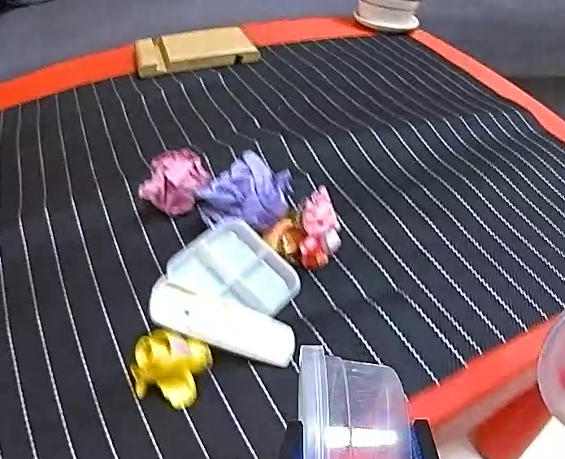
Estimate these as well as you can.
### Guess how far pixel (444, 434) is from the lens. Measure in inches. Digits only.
9.4

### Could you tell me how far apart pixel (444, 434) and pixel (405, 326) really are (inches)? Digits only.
2.5

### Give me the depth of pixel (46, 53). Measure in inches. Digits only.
26.1

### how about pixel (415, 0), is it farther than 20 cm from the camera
Yes.

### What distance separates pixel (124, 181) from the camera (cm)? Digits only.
35.2

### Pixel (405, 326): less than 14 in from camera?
Yes.

